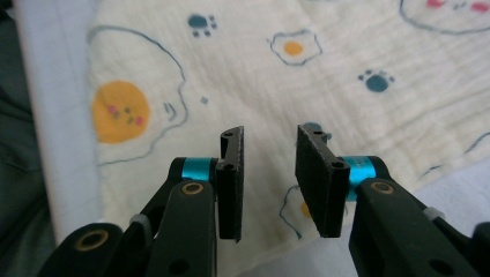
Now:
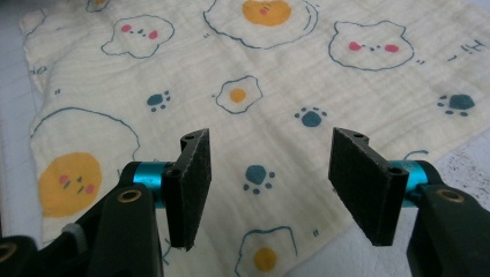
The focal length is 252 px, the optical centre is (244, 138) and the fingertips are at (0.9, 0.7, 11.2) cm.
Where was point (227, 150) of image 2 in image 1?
[283, 100]
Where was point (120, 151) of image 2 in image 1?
[165, 84]
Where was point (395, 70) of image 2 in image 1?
[482, 35]
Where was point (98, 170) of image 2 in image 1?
[145, 102]
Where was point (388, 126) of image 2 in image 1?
[465, 100]
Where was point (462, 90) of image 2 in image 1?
out of view
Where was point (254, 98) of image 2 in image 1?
[312, 53]
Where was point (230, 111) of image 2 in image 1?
[285, 61]
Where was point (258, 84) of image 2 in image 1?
[316, 40]
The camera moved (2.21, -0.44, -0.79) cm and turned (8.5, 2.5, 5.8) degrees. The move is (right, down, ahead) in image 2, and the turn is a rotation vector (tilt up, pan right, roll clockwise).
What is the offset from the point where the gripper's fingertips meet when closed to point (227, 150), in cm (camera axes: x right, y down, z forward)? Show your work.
In image 1: (283, 100)
Lens distortion: small
Without the rotation = (283, 100) rotated by (-8.5, -2.5, -5.8) degrees = (269, 135)
Shift in x = 269 − 227 = 42 px
Pixels from centre = 269 − 244 = 25 px
Depth = (focal length × move right − pixels from centre × move ahead) / shift = (252 × 2.21 − 25 × (-0.79)) / 42 = (556.92 − (-19.75)) / 42 = 576.67 / 42 = 13.7 cm
Right of the camera = (x − centre x) × depth / focal length = (227 − 244) × 13.7 / 252 = -0.9 cm
Down from the camera = (y − centre y) × depth / focal length = (150 − 138) × 13.7 / 252 = 0.7 cm
Offset = (right, down, depth) − fingertips = (-0.9, 0.7, 13.7) − (0.9, 0.7, 11.2) = (-1.8, 0.0, 2.5) cm
Would closing now pinch that exact spot? no
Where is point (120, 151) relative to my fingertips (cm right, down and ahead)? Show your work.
In image 1: (165, 84)
Lens distortion: small
Without the rotation = (165, 84) rotated by (-8.5, -2.5, -5.8) degrees = (151, 130)
Shift in x = 151 − 120 = 31 px
Pixels from centre = 151 − 244 = -93 px
Depth = (focal length × move right − pixels from centre × move ahead) / shift = (252 × 2.21 − (-93) × (-0.79)) / 31 = (556.92 − 73.47) / 31 = 483.45 / 31 = 15.6 cm
Right of the camera = (x − centre x) × depth / focal length = (120 − 244) × 15.6 / 252 = -7.7 cm
Down from the camera = (y − centre y) × depth / focal length = (151 − 138) × 15.6 / 252 = 0.8 cm
Offset = (right, down, depth) − fingertips = (-7.7, 0.8, 15.6) − (0.9, 0.7, 11.2) = (-8.6, 0.1, 4.4) cm
Would closing now pinch that exact spot? no
